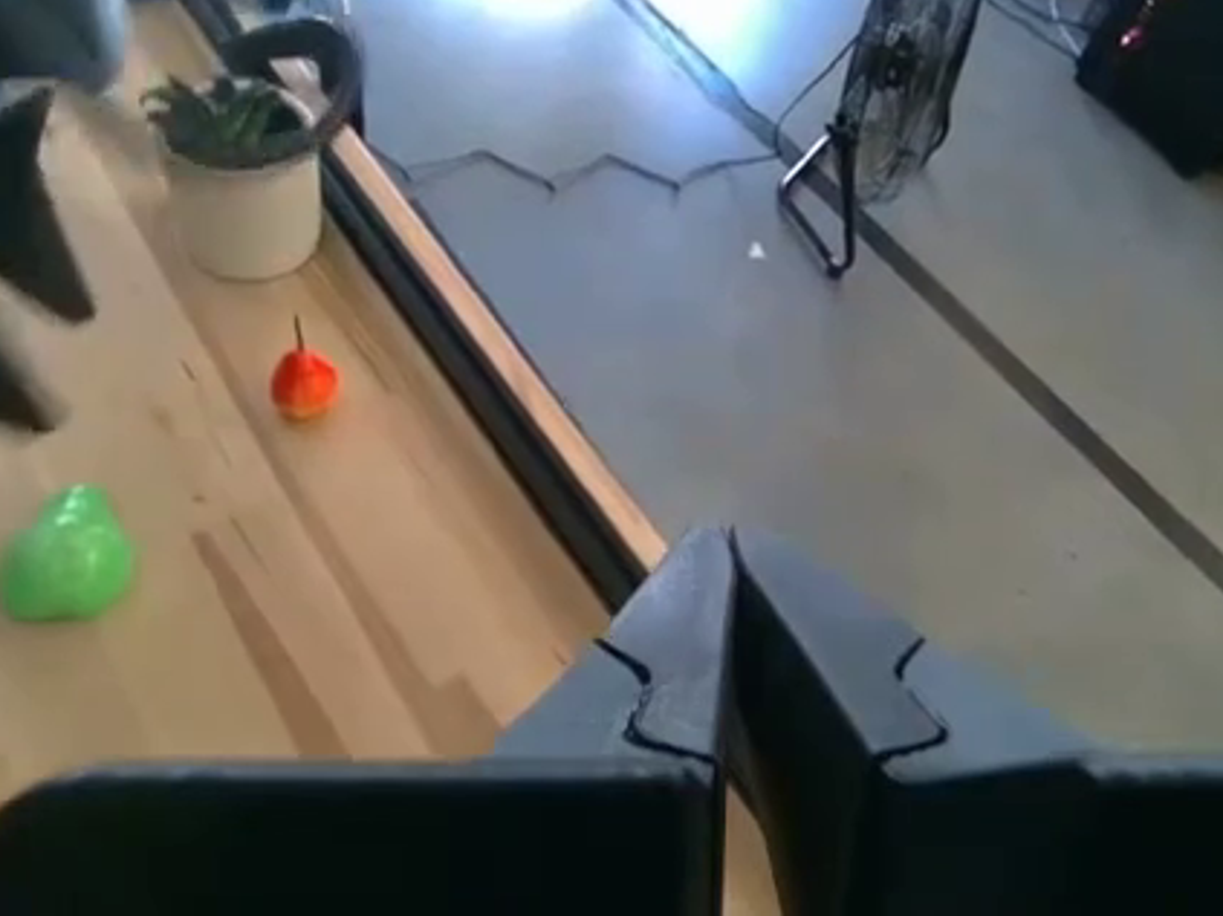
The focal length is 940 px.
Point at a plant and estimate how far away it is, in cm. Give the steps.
Location: (218, 122)
Edges: (155, 123), (299, 116)
Size in pixels = √((299 − 155)² + (123 − 116)²) = 144 px
True size ≈ 6.7 cm
Depth = focal length × true size ÷ size in pixels = 940 × 6.7 ÷ 144 = 43.7 cm
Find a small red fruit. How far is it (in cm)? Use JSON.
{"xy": [302, 377], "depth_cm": 44.4}
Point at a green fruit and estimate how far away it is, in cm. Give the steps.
Location: (65, 567)
Edges: (30, 529), (108, 606)
Size in pixels = √((108 − 30)² + (606 − 529)²) = 110 px
True size ≈ 4.3 cm
Depth = focal length × true size ÷ size in pixels = 940 × 4.3 ÷ 110 = 36.7 cm
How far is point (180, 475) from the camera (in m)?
0.426
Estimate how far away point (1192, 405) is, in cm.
193.0
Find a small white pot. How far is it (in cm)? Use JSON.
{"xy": [244, 209], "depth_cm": 46.3}
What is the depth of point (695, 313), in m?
1.783
